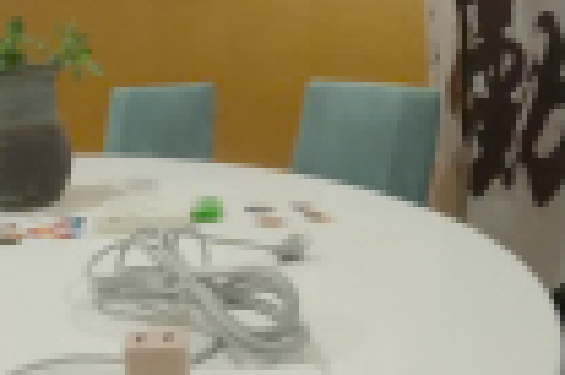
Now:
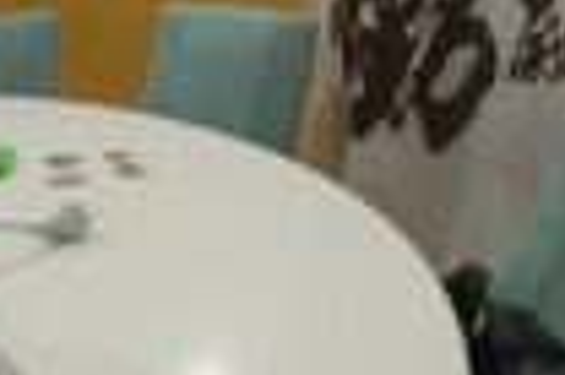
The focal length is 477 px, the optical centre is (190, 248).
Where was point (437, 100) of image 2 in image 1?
[540, 157]
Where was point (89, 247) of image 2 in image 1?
[309, 265]
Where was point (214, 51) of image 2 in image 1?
[354, 122]
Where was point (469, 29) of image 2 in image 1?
[562, 90]
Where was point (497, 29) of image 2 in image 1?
out of view
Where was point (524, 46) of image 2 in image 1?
out of view
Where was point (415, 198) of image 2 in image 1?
[526, 247]
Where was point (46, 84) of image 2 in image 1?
[201, 149]
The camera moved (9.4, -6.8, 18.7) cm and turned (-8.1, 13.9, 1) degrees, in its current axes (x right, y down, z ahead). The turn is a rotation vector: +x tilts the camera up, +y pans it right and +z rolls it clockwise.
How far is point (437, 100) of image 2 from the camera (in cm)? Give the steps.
Same point in image 1: (540, 157)
Lens distortion: too large to triangulate
Estimated depth ≈ 117.0 cm
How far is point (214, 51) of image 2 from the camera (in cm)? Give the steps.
Same point in image 1: (354, 122)
Lens distortion: too large to triangulate
Estimated depth ≈ 115.4 cm
